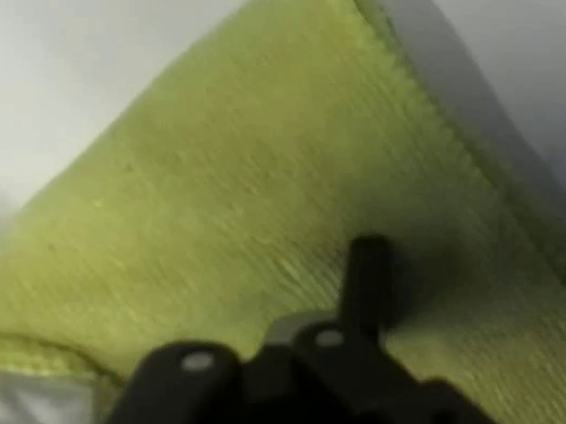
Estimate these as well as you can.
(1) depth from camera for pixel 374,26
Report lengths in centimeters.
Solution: 14.2 cm
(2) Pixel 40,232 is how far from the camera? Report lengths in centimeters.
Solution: 17.4 cm
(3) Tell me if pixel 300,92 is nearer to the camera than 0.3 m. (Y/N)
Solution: Y
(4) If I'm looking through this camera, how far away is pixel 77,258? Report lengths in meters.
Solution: 0.174 m
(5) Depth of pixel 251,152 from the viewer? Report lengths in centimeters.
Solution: 15.8 cm
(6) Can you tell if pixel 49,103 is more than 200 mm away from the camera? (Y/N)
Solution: N
